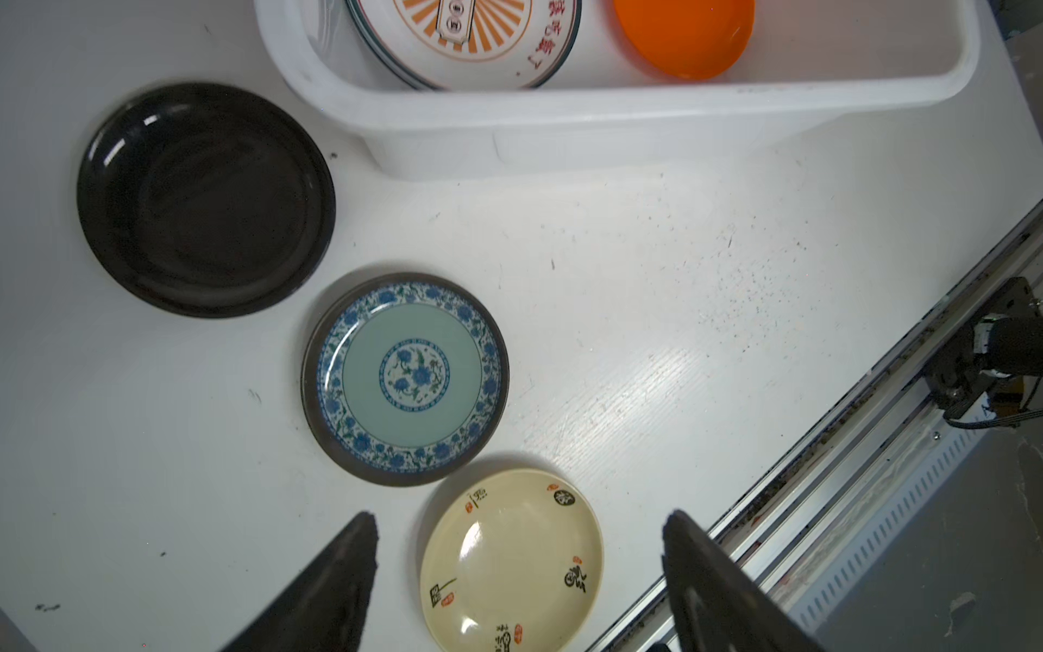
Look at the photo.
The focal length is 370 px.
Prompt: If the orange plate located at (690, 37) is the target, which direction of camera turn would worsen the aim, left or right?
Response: Left

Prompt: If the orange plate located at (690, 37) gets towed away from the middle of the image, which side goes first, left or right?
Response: Right

